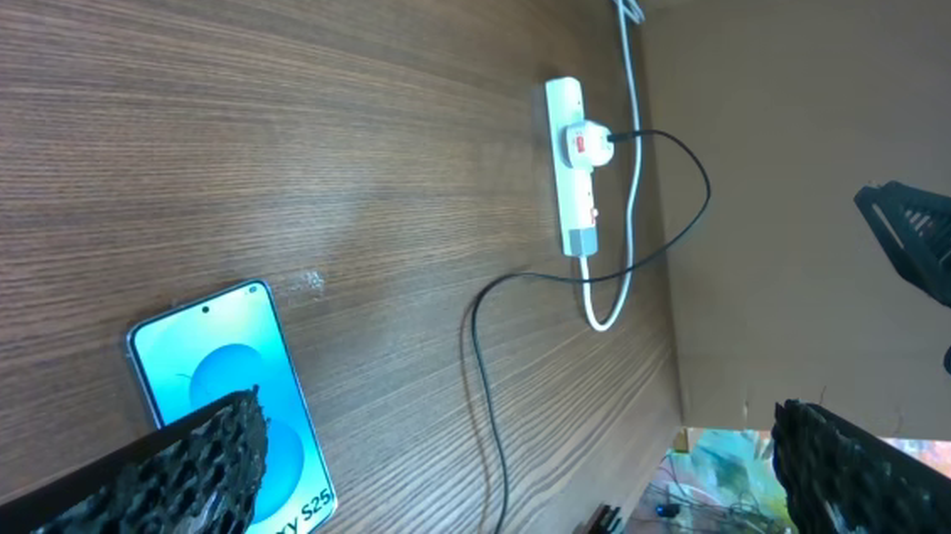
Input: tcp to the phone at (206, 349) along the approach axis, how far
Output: 13.7 centimeters.
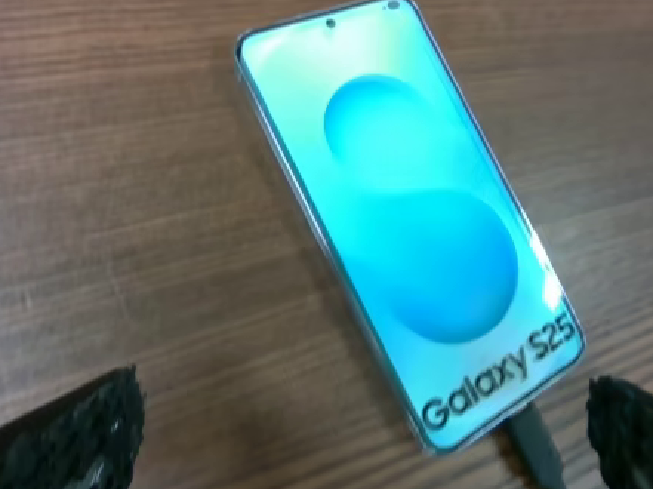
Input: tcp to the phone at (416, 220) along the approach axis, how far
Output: 7.2 centimeters.
